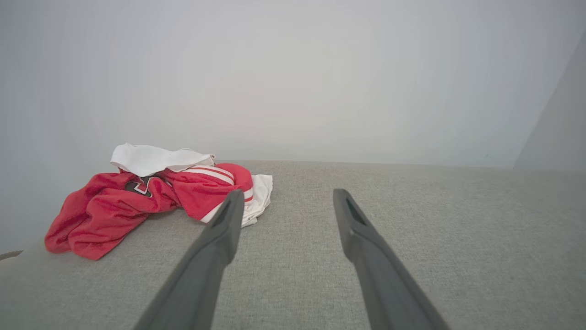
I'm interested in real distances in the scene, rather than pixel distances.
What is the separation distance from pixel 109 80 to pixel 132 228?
1.576 ft

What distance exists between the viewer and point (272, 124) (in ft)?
1.95

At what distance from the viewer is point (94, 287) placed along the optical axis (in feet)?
0.71

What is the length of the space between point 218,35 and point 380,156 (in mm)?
509

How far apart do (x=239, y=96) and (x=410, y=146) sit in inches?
18.95

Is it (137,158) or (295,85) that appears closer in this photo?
(137,158)

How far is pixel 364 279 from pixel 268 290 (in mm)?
166

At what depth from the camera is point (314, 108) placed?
0.57m

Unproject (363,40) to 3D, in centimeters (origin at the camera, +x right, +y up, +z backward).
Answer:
(15.7, 30.1, -49.3)

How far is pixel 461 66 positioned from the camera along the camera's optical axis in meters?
0.52

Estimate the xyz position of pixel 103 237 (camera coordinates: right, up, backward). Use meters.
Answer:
(-0.220, -0.072, -0.252)

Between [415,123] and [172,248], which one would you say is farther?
[415,123]

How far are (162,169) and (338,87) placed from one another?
43.1cm

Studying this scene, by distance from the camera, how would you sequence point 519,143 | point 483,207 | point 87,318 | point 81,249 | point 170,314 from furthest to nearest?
point 519,143
point 483,207
point 81,249
point 87,318
point 170,314

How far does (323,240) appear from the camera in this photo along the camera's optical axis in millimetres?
260

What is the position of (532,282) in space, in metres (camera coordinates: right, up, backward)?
(0.244, -0.109, -0.213)

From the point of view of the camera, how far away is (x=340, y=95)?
1.815 ft

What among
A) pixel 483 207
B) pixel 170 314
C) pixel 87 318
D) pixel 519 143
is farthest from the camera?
pixel 519 143

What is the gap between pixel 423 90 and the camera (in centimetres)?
54.5

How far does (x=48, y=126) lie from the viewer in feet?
1.98

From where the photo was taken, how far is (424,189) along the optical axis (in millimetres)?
353

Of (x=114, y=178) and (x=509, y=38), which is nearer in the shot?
(x=114, y=178)

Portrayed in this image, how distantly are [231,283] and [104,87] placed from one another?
0.63 meters
